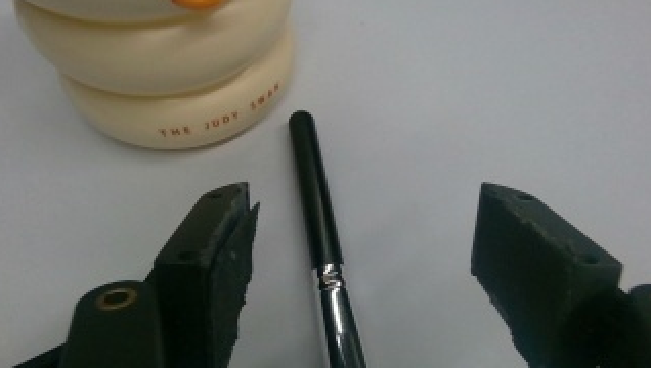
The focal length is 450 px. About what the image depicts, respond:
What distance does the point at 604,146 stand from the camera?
0.20m

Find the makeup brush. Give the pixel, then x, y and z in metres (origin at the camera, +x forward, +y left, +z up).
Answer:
(320, 240), at (0.166, 0.002, -0.021)

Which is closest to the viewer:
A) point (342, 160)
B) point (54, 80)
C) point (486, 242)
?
point (486, 242)

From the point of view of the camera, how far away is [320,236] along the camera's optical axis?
0.546 feet

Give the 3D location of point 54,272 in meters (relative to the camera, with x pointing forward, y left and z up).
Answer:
(0.165, 0.102, -0.033)

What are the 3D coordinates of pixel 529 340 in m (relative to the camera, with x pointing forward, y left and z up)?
(0.080, -0.037, -0.028)

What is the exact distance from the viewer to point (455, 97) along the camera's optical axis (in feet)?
0.71

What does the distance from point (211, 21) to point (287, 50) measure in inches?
2.08

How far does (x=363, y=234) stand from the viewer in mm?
177

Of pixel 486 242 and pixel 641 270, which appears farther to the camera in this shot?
pixel 641 270

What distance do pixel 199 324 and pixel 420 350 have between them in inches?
4.12

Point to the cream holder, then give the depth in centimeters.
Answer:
[168, 56], 14.8 centimeters

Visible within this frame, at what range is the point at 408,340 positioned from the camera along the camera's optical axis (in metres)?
0.16

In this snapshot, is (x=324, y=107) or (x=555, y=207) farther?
(x=324, y=107)

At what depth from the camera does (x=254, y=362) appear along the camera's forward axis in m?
0.15

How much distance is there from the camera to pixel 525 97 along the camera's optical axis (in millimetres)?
219

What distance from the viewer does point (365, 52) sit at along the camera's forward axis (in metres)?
0.23

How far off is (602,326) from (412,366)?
91 mm

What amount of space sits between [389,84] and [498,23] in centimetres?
8.1
